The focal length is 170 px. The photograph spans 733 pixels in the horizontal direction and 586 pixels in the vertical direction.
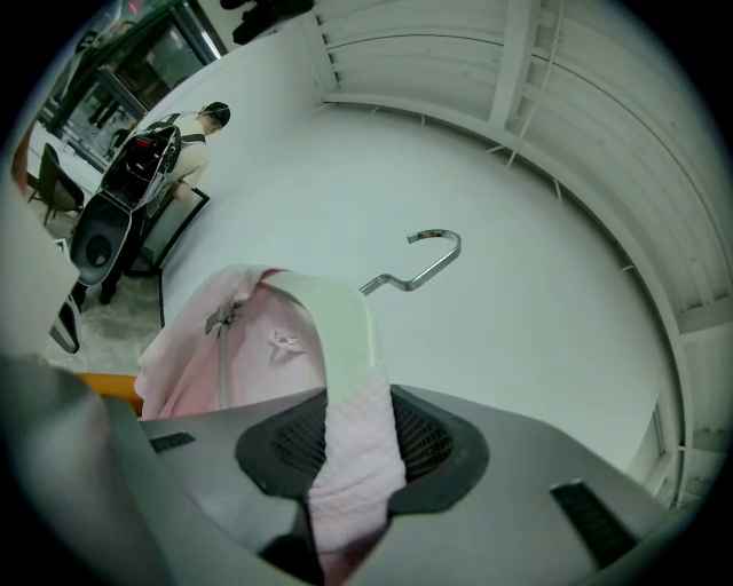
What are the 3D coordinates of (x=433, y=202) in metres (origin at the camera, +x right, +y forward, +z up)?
(0.296, 0.682, 0.420)

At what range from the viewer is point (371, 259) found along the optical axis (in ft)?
2.154

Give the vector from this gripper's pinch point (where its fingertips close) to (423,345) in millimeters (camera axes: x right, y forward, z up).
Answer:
(193, 435, -106)

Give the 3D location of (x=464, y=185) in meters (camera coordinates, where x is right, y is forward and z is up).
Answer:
(0.471, 0.684, 0.534)

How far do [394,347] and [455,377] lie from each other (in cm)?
22.5

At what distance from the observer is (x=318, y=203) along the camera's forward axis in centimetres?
78.7

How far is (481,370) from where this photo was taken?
0.486 meters

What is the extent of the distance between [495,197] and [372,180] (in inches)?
23.85

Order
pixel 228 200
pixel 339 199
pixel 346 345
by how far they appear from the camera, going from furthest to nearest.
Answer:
pixel 228 200
pixel 339 199
pixel 346 345

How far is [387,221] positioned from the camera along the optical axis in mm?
691

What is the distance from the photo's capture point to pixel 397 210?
0.699 metres

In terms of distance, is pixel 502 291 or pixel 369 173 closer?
pixel 502 291

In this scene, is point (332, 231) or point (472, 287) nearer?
point (472, 287)

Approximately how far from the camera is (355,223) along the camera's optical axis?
28.18 inches

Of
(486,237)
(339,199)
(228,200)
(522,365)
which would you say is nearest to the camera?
(522,365)

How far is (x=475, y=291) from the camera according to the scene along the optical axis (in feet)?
1.820

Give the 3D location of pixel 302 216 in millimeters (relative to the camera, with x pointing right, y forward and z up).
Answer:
(-313, 779, 394)

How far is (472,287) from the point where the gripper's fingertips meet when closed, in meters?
0.600

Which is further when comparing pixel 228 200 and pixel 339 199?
pixel 228 200

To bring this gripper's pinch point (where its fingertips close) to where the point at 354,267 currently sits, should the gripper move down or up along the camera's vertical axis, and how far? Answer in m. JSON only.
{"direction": "up", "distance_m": 0.167}

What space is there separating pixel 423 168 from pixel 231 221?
3.826 ft

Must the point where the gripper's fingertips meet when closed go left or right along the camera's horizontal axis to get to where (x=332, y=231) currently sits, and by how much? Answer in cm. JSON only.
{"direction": "left", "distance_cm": 14.1}

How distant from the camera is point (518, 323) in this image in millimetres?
497

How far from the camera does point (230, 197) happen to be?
0.970 metres

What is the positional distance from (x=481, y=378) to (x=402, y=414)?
0.577 m

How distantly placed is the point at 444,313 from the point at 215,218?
4.990 feet

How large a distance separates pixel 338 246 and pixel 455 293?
0.489 m
